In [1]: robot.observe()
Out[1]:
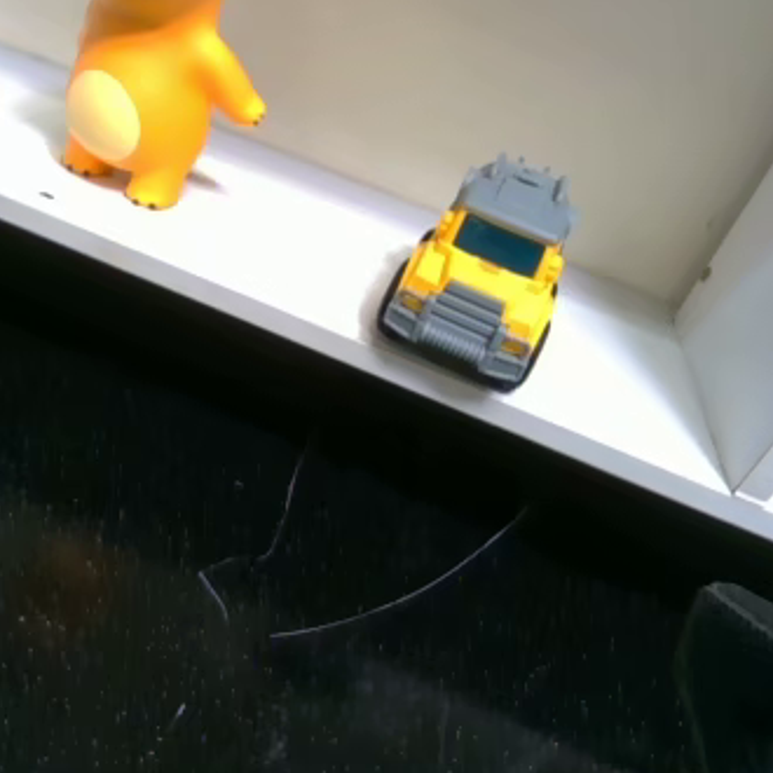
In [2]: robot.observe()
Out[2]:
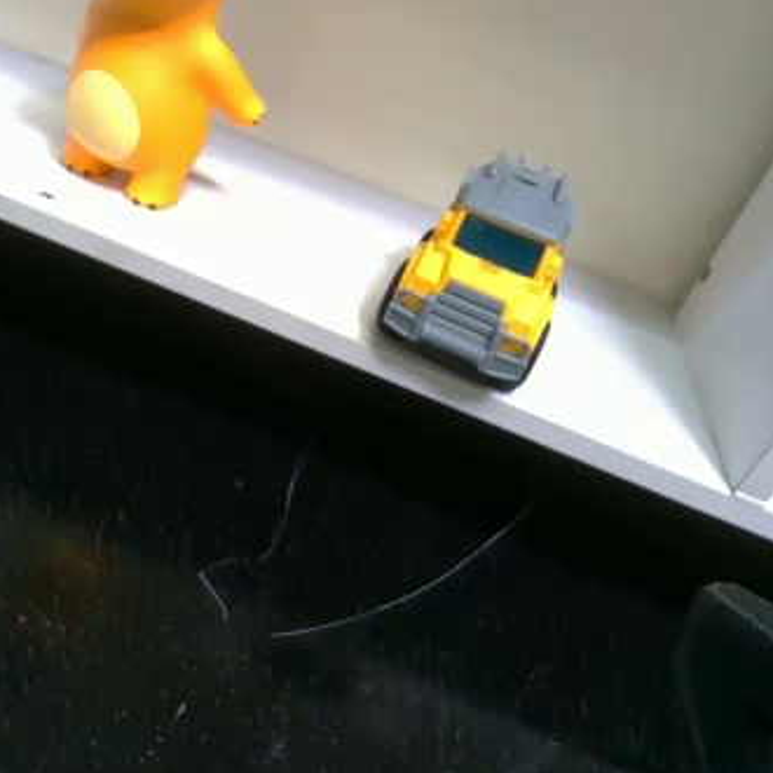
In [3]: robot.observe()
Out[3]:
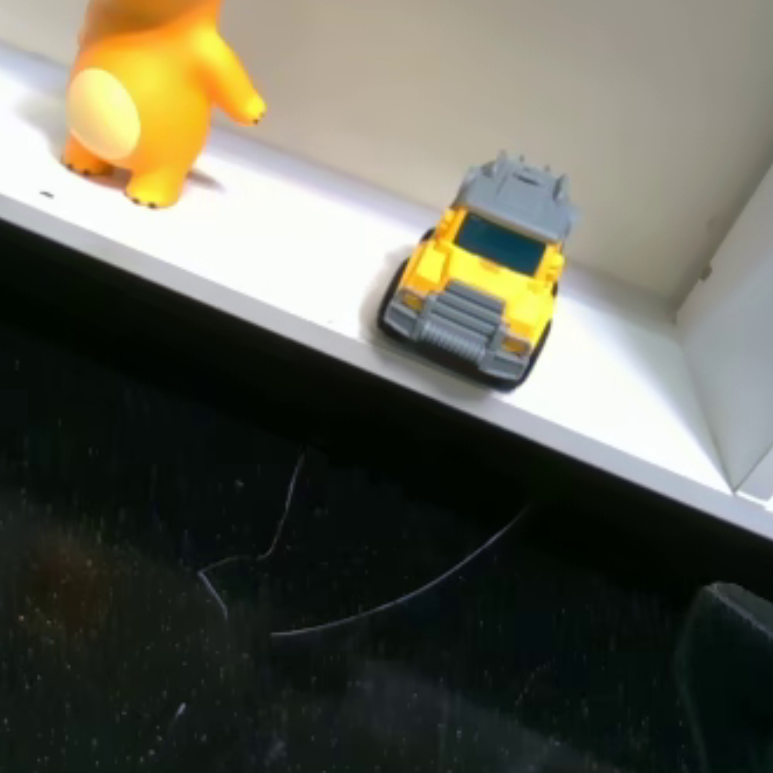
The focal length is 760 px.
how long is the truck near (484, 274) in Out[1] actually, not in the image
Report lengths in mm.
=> 88mm.
